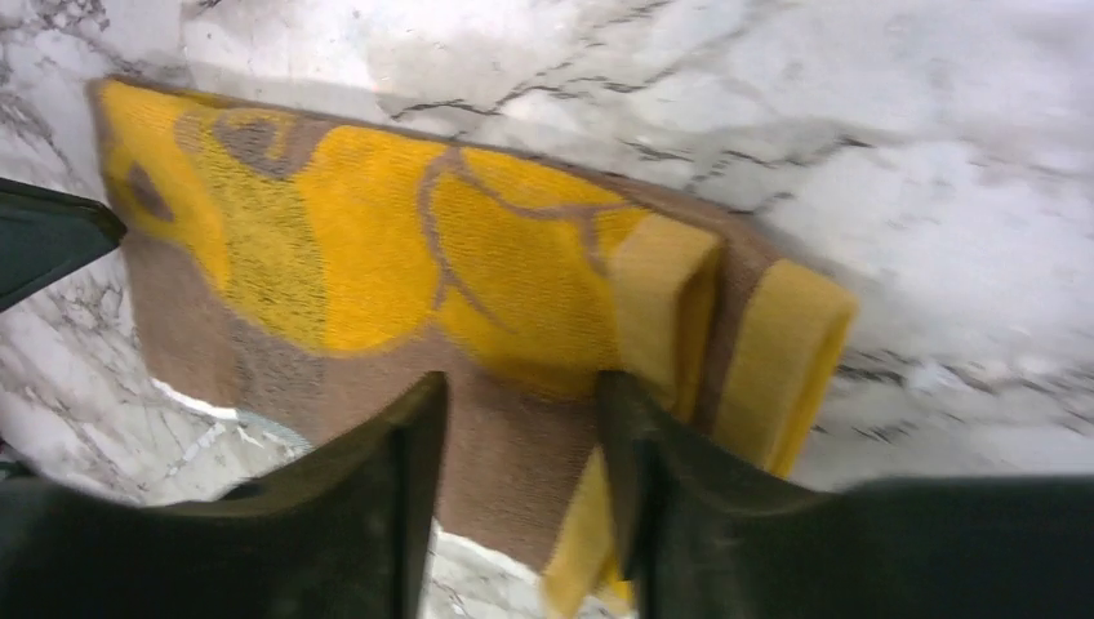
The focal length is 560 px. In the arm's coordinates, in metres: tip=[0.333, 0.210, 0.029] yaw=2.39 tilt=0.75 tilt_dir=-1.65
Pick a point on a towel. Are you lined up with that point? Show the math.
Towel: pixel (355, 254)
Going straight down, the gripper lands at: (548, 365)
Gap right in the image ≈ -0.068 m
Gap up in the image ≈ 0.026 m
Image right, in the arm's axes = (cos(yaw), sin(yaw)) = (cos(2.39), sin(2.39)) = (-0.731, 0.683)
Image up, in the arm's axes = (-sin(yaw), cos(yaw)) = (-0.683, -0.731)
Move = gap right × image right + gap up × image up = -0.068 × (-0.731, 0.683) + 0.026 × (-0.683, -0.731) = (0.032, -0.065) m
New position = tip + move = (0.333, 0.210) + (0.032, -0.065) = (0.365, 0.145) m
Length of the move = √(0.032² + (-0.065)²) = 0.072 m
Lined up (within 0.02 m)? 0.072 ≥ 0.02, so no
